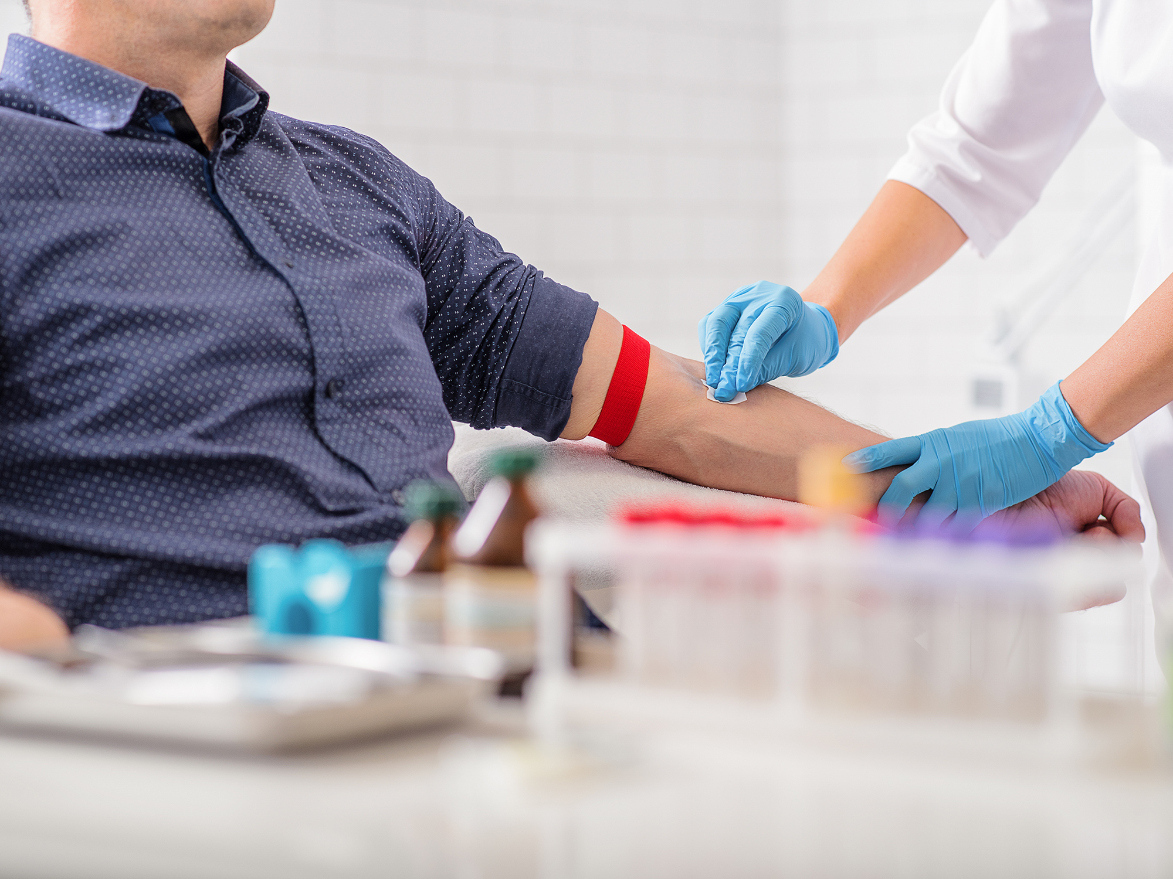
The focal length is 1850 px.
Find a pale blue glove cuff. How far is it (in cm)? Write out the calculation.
Pixel: (1060, 430)
Endpoints: (1038, 398), (1082, 459)
Size in pixels = sqrt((1082 - 1038)^2 + (459 - 398)^2) = 75 px
Physical size: about 5.8 cm
Depth = focal length * physical size / size in pixels = 1850 * 5.8 / 75 = 143.1 cm
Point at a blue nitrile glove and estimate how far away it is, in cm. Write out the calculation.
Pixel: (982, 462)
Endpoints: (853, 469), (1111, 443)
Size in pixels = sqrt((1111 - 853)^2 + (469 - 443)^2) = 259 px
Physical size: about 20.1 cm
Depth = focal length * physical size / size in pixels = 1850 * 20.1 / 259 = 143.6 cm
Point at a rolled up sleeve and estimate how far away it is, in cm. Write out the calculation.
Pixel: (497, 326)
Endpoints: (422, 180), (556, 436)
Size in pixels = sqrt((556 - 422)^2 + (436 - 180)^2) = 289 px
Physical size: about 22.5 cm
Depth = focal length * physical size / size in pixels = 1850 * 22.5 / 289 = 144.0 cm
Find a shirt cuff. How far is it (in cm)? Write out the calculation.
Pixel: (545, 360)
Endpoints: (525, 429), (565, 287)
Size in pixels = sqrt((565 - 525)^2 + (429 - 287)^2) = 148 px
Physical size: about 11.4 cm
Depth = focal length * physical size / size in pixels = 1850 * 11.4 / 148 = 142.5 cm
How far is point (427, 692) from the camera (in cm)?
88.9
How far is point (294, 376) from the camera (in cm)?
125.8
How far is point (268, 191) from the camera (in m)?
1.324
